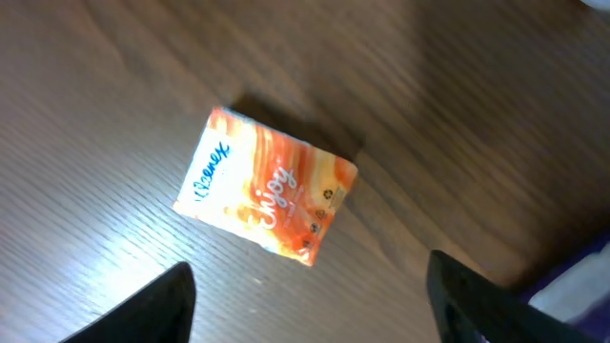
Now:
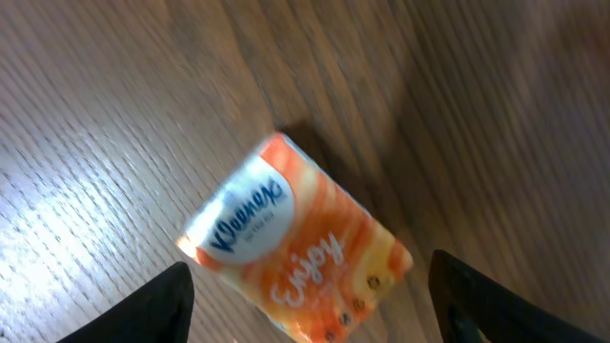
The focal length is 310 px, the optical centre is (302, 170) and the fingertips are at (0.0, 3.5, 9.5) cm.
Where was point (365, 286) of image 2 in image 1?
[322, 199]
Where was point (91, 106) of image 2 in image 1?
[94, 137]
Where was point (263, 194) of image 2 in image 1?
[217, 153]
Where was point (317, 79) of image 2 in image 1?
[243, 60]
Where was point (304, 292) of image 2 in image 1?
[275, 216]
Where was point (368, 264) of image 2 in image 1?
[319, 181]
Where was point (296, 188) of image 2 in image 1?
[239, 141]
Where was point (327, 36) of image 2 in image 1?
[239, 25]
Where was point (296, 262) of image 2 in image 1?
[261, 195]
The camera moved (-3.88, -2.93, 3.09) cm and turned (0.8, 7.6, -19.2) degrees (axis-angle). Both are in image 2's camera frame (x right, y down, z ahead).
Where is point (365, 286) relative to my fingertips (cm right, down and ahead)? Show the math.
Match in image 1: (322, 199)
Lens distortion: small
Corrected for the turn = (322, 199) rotated by (-0.8, -7.6, 19.2) degrees = (270, 202)
Shift in x = 270 - 365 = -95 px
Pixels from centre = 270 - 302 = -32 px
Depth = (focal length * move right - pixels from centre * move ahead) / shift = (310 * (-3.88) - (-32) * 3.09) / (-95) = (-1202.8 - (-98.88)) / (-95) = -1103.92 / (-95) = 11.6 cm
Right of the camera = (x - centre x) * depth / focal length = (365 - 302) * 11.6 / 310 = 2.4 cm
Down from the camera = (y - centre y) * depth / focal length = (286 - 170) * 11.6 / 310 = 4.3 cm
From the fingertips = (right, down, depth) - fingertips = (2.4, 4.3, 11.6) - (0.0, 3.5, 9.5) = (2.4, 0.8, 2.1) cm
If I closed now, would that point be between the fingertips? no
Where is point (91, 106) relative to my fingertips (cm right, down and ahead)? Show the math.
Match in image 1: (94, 137)
Lens distortion: small
Corrected for the turn = (94, 137) rotated by (-0.8, -7.6, 19.2) degrees = (55, 58)
Shift in y = 58 - 106 = -48 px
Pixels from centre = 58 - 170 = -112 px
Depth = (focal length * move down - pixels from centre * move ahead) / shift = (310 * (-2.93) - (-112) * 3.09) / (-48) = (-908.3 - (-346.08)) / (-48) = -562.22 / (-48) = 11.7 cm
Right of the camera = (x - centre x) * depth / focal length = (91 - 302) * 11.7 / 310 = -8.0 cm
Down from the camera = (y - centre y) * depth / focal length = (106 - 170) * 11.7 / 310 = -2.4 cm
From the fingertips = (right, down, depth) - fingertips = (-8.0, -2.4, 11.7) - (0.0, 3.5, 9.5) = (-8.0, -5.9, 2.2) cm
If I closed now, would that point be between the fingertips? no
